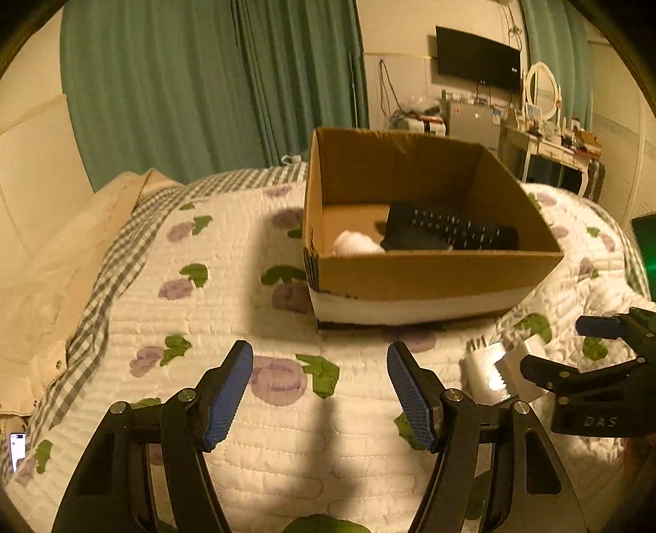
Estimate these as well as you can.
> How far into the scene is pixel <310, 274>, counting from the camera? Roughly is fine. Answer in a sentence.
Seen from the camera, pixel <310, 274> lies at a depth of 156 millimetres.
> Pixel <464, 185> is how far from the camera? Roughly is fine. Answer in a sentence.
Pixel <464, 185> has a depth from the camera of 284 millimetres.
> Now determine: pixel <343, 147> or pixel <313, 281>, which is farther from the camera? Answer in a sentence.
Seen from the camera, of pixel <343, 147> and pixel <313, 281> the further one is pixel <343, 147>.
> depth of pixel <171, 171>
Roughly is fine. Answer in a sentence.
The camera is separated from pixel <171, 171> by 1015 millimetres.
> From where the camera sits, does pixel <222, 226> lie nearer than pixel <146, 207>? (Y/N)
Y.
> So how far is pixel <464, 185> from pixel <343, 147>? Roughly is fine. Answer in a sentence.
The 3D distance between pixel <464, 185> and pixel <343, 147> comes to 174 millimetres.
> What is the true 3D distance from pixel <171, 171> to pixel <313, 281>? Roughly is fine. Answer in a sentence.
The vector from pixel <171, 171> to pixel <313, 281> has a length of 1242 millimetres.
